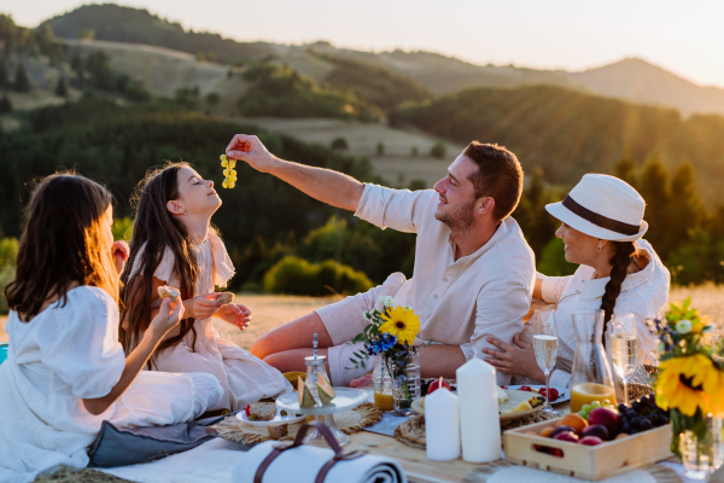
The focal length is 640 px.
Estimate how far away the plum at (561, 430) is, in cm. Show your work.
Opposite edges: (548, 436), (574, 429)
Actual span ≈ 9.0 cm
Apparent span = √((574 − 548)² + (436 − 429)²) = 27 px
Distance from the camera = focal length × actual span ÷ apparent span = 640 × 9.0 ÷ 27 = 213.3 cm
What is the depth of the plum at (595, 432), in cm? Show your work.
Opposite edges: (582, 431), (609, 436)
Actual span ≈ 9.4 cm
Apparent span = √((609 − 582)² + (436 − 431)²) = 27 px
Distance from the camera = focal length × actual span ÷ apparent span = 640 × 9.4 ÷ 27 = 222.8 cm
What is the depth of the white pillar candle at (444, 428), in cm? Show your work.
Opposite edges: (440, 387), (443, 460)
Actual span ≈ 26.2 cm
Apparent span = √((443 − 440)² + (460 − 387)²) = 73 px
Distance from the camera = focal length × actual span ÷ apparent span = 640 × 26.2 ÷ 73 = 229.7 cm
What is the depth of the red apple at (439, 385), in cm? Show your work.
Opposite edges: (427, 391), (451, 388)
Actual span ≈ 10.8 cm
Apparent span = √((451 − 427)² + (391 − 388)²) = 24 px
Distance from the camera = focal length × actual span ÷ apparent span = 640 × 10.8 ÷ 24 = 288.0 cm
